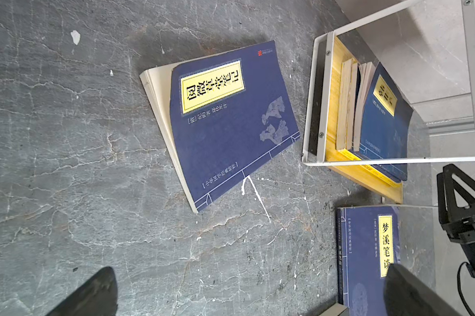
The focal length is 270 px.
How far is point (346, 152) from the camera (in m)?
0.385
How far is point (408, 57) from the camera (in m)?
0.663
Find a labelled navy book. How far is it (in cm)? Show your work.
Position in the image: (219, 100)
Edges: (206, 57), (249, 174)
Size in the image = √((249 − 206)² + (174 − 57)²) = 125 px
Real size ≈ 12.8 cm
Depth = focal length × real size / size in the image = 270 × 12.8 / 125 = 27.6 cm
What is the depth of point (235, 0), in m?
0.337
